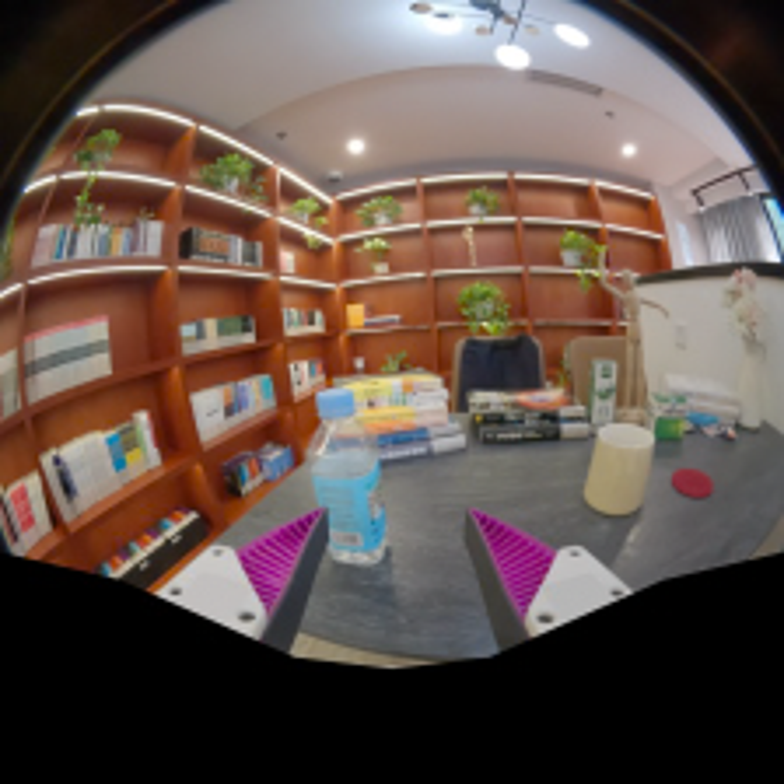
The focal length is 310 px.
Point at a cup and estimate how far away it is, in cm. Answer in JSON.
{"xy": [621, 460], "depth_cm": 24.9}
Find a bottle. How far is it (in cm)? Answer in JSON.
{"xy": [344, 460], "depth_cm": 23.7}
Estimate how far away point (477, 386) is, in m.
1.16
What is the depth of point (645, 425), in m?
0.46
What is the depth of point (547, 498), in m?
0.33
